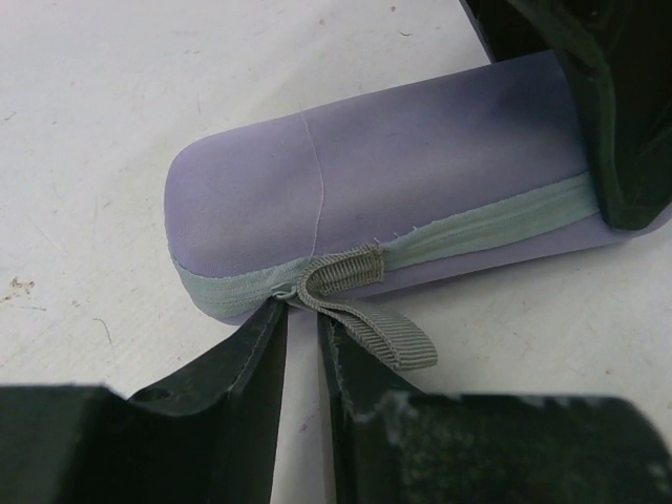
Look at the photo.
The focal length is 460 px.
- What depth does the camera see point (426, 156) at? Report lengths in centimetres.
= 13.8
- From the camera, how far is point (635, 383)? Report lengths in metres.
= 0.154
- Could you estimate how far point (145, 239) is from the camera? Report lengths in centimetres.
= 22.3
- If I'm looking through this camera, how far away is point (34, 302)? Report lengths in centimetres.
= 21.3
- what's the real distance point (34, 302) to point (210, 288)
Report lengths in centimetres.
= 13.0
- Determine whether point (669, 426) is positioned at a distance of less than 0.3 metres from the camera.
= Yep.
